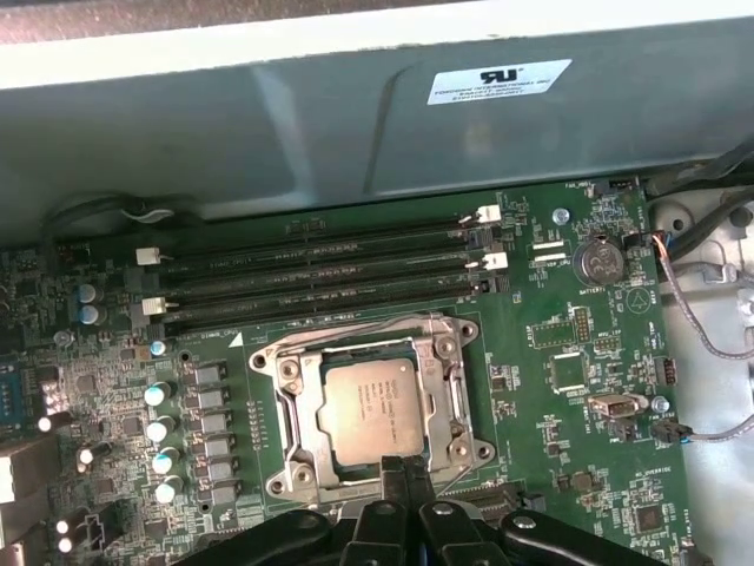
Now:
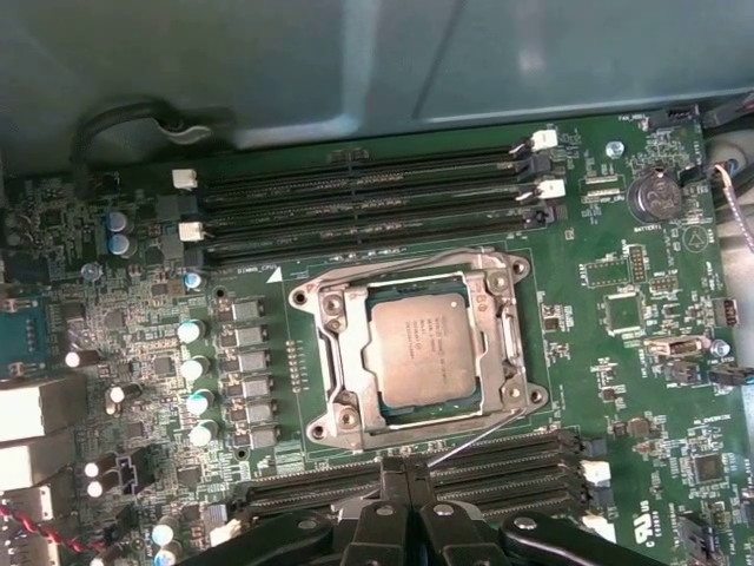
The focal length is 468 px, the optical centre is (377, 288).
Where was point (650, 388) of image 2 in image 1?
[594, 443]
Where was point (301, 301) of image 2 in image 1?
[260, 364]
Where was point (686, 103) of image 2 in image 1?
[628, 172]
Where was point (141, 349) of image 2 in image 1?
[111, 410]
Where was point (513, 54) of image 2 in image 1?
[444, 153]
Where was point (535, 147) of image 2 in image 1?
[481, 220]
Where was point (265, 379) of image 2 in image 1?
[226, 438]
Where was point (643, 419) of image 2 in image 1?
[587, 472]
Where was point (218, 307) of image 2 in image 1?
[183, 370]
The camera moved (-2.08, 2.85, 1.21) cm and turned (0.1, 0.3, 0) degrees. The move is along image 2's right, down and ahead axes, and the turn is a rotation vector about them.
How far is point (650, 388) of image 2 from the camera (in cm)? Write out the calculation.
In image 1: (594, 443)
Lens distortion: small
Without the rotation = (594, 443) rotated by (-0.1, -0.3, 0) degrees = (591, 444)
Shift in x = 591 − 650 = -59 px
Pixels from centre = 591 − 377 = 214 px
Depth = (focal length × move right − pixels from centre × move ahead) / shift = (468 × (-2.08) − 214 × 1.21) / (-59) = (-973.44 − 258.94) / (-59) = -1232.38 / (-59) = 20.9 cm
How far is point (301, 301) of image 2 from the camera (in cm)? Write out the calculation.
In image 1: (260, 364)
Lens distortion: small
Without the rotation = (260, 364) rotated by (-0.1, -0.3, 0) degrees = (257, 365)
Shift in y = 365 − 301 = 64 px
Pixels from centre = 365 − 288 = 77 px
Depth = (focal length × move down − pixels from centre × move ahead) / shift = (468 × 2.85 − 77 × 1.21) / 64 = (1333.8 − 93.17) / 64 = 1240.63 / 64 = 19.4 cm
